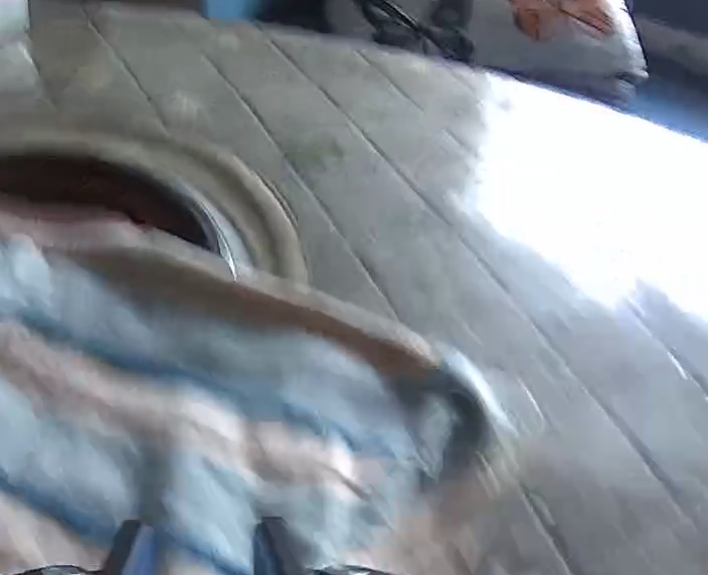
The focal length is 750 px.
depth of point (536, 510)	228 millimetres
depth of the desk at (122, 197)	348 millimetres
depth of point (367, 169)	384 millimetres
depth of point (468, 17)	1344 millimetres
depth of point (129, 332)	265 millimetres
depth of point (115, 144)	385 millimetres
